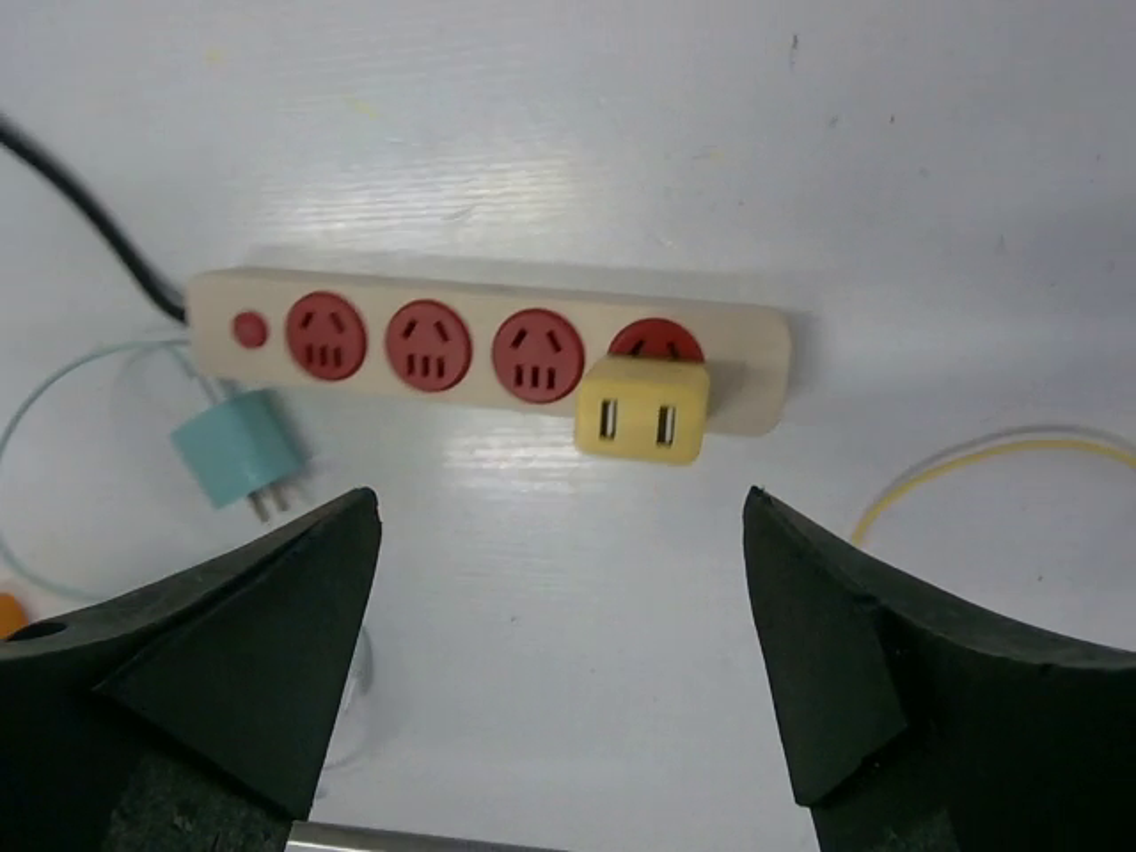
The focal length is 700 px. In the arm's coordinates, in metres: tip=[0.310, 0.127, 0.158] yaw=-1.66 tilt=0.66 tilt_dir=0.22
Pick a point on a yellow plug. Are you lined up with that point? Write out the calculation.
Yellow plug: pixel (639, 409)
Where the gripper would land, going straight down: (620, 426)
Error right in the picture ≈ 0.007 m
Error up in the picture ≈ 0.006 m
Picture right, in the arm's axes = (cos(yaw), sin(yaw)) = (cos(-1.66), sin(-1.66)) = (-0.089, -0.996)
Picture up, in the arm's axes = (-sin(yaw), cos(yaw)) = (0.996, -0.089)
Move = error right × picture right + error up × picture up = 0.007 × (-0.089, -0.996) + 0.006 × (0.996, -0.089) = (0.005, -0.008) m
New position = tip + move = (0.310, 0.127) + (0.005, -0.008) = (0.315, 0.119) m
Length of the move = √(0.005² + (-0.008)²) = 0.009 m
Lined up (within 0.02 m)? 0.009 < 0.02, so yes
